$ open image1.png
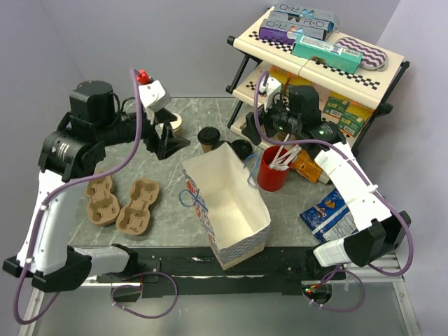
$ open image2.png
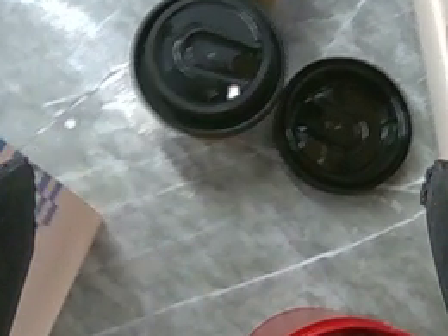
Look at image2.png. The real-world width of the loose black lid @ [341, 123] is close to 9.0 cm.
